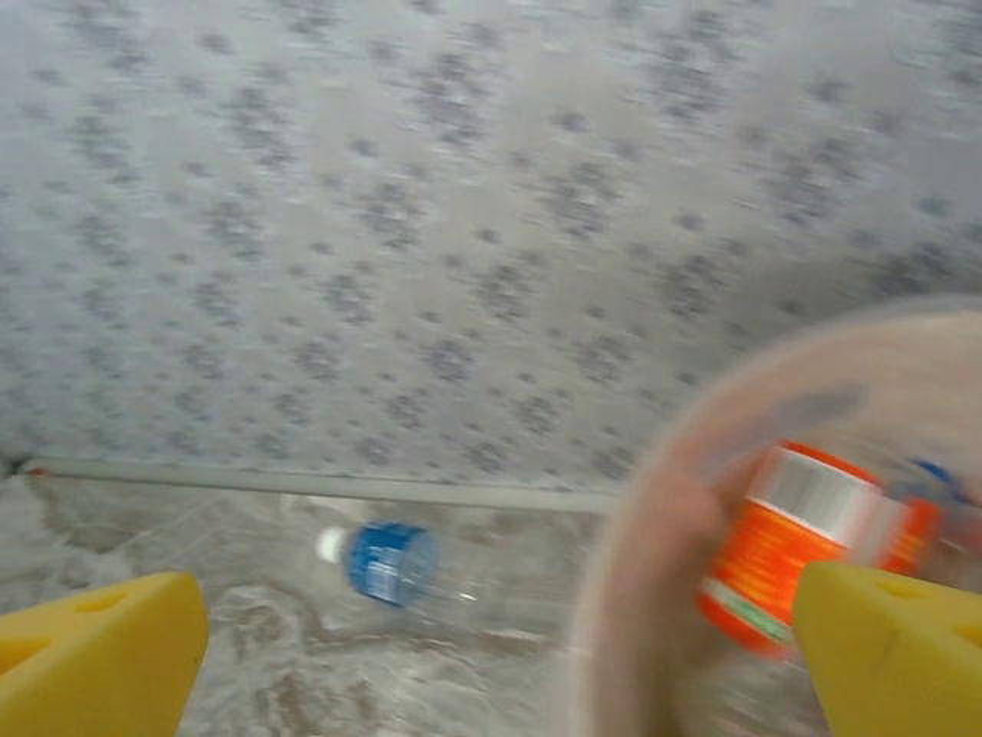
the orange-labelled bottle @ 783,545 less than 3 inches from the end effector fingertips
True or false? Answer: false
The blurred bin @ 675,507 right of the gripper? True or false? Answer: true
How far ahead along the tool axis is the blurred bin @ 675,507 from the TCP? A rough figure will do. Write numbers in words. Answer: four inches
